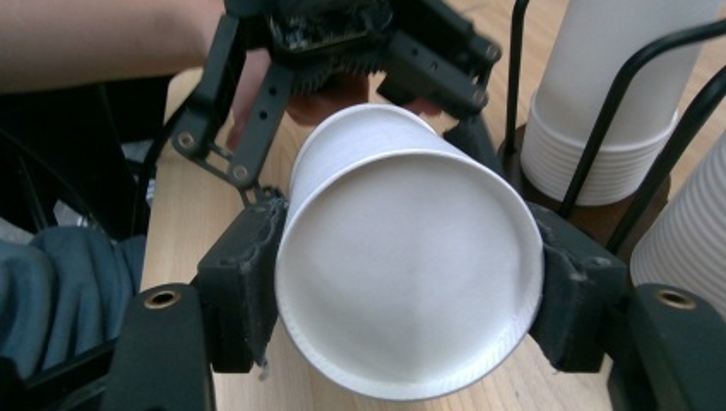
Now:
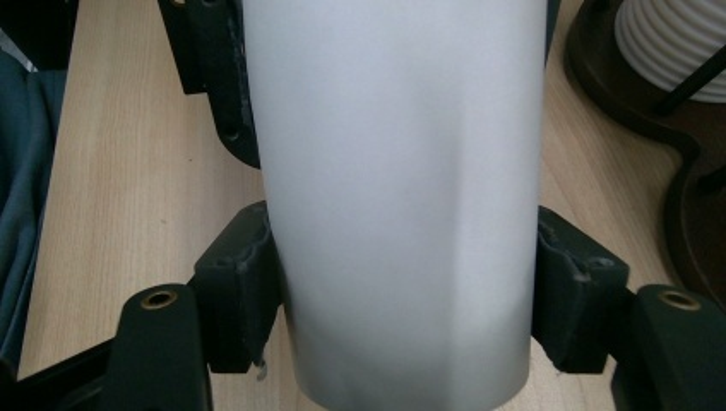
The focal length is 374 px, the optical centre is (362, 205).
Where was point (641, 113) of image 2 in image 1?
hidden
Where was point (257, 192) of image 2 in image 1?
hidden
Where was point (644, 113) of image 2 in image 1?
hidden
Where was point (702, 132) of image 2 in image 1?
[594, 225]
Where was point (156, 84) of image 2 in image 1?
[213, 240]
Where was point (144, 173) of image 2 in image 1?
hidden
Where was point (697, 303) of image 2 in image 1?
on the gripper
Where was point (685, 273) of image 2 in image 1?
hidden
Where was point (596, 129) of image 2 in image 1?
hidden
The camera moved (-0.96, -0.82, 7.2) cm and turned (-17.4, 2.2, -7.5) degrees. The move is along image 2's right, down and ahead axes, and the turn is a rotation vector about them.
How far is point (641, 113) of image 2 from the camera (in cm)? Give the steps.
In image 1: hidden, so can't triangulate
Estimated depth ≈ 16.4 cm
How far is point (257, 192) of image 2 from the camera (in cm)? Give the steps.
In image 1: hidden, so can't triangulate
Estimated depth ≈ 17.9 cm
